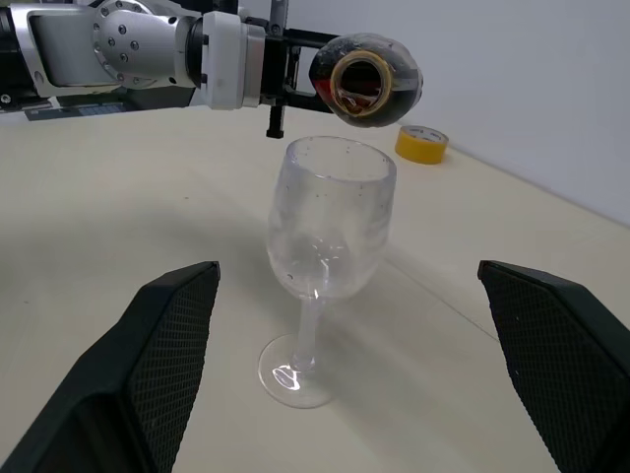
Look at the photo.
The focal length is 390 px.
> Which is more close to camera, point (538, 411) or point (321, 458)? Tell me briefly.
Closer: point (538, 411)
> Measure point (357, 446) to point (538, 411), straight line. Tell me briefly.
Looks like 21.1 centimeters.
> Estimate the camera's range to point (183, 278). Tell me briefly.
Estimated at 8.3 centimeters.
> Along the viewing direction, how far away is point (357, 446)? Tell me briefly.
Looks like 25.9 centimeters.
